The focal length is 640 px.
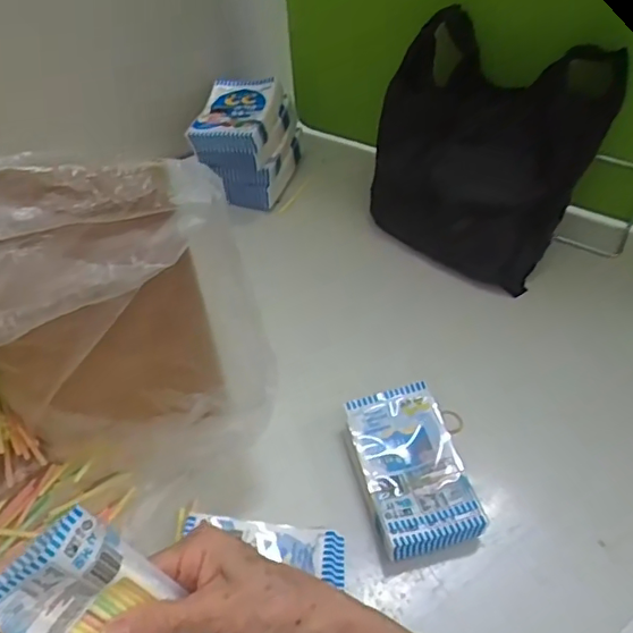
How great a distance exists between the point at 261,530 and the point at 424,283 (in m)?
0.295

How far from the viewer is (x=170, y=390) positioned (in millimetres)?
400

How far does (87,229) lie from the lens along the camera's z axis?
1.004 ft

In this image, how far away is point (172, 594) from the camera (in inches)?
13.88

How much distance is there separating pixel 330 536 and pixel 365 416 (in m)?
0.090

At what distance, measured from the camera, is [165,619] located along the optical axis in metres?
0.330

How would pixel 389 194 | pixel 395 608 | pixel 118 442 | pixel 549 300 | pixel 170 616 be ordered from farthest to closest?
pixel 549 300, pixel 389 194, pixel 118 442, pixel 395 608, pixel 170 616

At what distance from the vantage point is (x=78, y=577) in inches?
12.48

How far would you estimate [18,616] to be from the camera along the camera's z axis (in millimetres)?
311

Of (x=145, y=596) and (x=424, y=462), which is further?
(x=424, y=462)

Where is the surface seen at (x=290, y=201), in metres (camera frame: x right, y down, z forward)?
(-0.027, -0.122, 0.673)

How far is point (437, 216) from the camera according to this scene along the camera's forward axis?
1.967ft

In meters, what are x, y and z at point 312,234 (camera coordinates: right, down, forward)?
(-0.004, -0.085, 0.658)

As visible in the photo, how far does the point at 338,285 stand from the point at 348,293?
13 mm

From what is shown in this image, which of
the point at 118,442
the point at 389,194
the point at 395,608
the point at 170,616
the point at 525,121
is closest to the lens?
the point at 170,616

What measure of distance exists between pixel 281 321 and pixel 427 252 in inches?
6.63

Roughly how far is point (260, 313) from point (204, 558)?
13.67 inches

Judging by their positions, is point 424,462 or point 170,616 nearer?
point 170,616

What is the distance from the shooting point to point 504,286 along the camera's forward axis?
588 millimetres

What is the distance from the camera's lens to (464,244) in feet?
1.974

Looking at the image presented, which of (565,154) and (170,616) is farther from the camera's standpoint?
(565,154)

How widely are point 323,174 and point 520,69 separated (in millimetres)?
228

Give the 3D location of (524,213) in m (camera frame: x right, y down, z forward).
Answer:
(0.188, -0.093, 0.573)
